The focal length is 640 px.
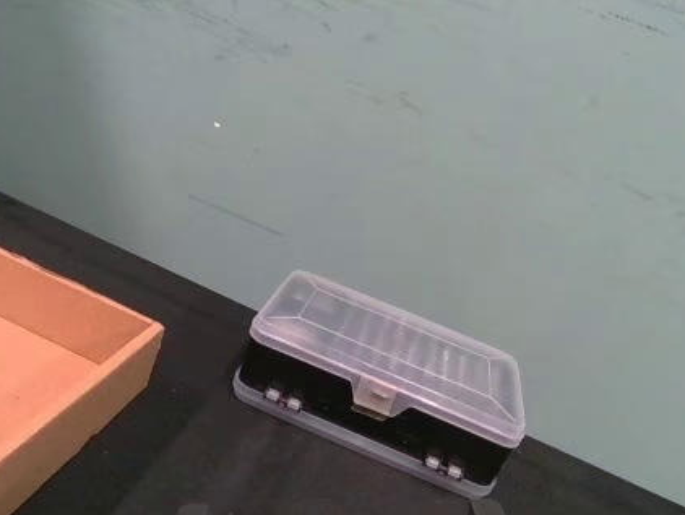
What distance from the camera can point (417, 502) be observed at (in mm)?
328

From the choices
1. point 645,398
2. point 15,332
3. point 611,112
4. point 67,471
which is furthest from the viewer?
point 645,398

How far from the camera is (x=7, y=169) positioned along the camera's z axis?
2.617 ft

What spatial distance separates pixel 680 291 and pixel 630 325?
0.055 meters

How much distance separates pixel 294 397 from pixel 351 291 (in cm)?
9.1

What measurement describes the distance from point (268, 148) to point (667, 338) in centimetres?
44.6

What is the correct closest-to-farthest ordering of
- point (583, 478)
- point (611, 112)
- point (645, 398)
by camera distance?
point (583, 478), point (611, 112), point (645, 398)

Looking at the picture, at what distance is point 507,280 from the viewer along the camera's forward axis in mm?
669

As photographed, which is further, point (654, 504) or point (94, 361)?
point (654, 504)

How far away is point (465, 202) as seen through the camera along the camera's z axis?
657 mm

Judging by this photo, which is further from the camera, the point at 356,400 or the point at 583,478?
the point at 583,478

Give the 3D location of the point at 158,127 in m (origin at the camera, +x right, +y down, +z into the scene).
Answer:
(-0.210, -0.147, 0.722)

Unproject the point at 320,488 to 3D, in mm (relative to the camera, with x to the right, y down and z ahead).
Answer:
(-11, 115, 313)

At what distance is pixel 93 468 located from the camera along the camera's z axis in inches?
10.56

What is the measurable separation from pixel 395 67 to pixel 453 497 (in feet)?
1.414

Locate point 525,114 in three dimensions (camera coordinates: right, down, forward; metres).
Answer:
(0.169, -0.132, 0.619)

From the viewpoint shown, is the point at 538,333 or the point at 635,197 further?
the point at 538,333

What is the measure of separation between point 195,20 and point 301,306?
1.418 feet

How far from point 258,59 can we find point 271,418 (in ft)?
1.438

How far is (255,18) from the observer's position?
65.8 cm

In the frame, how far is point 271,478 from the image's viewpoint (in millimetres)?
306

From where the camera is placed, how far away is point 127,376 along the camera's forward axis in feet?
0.969

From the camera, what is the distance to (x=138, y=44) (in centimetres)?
70.0
